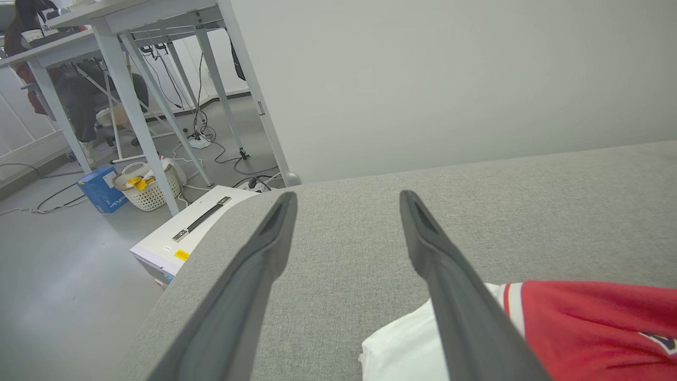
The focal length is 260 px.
The seated person at column 79, row 90 lies at roughly 156 cm from the camera.
The white sleeve at column 401, row 349 lies at roughly 18 cm from the camera.
The camera is separated from point column 516, row 166 by 36 cm.
From the look of it, point column 392, row 69 is 51 cm from the camera.
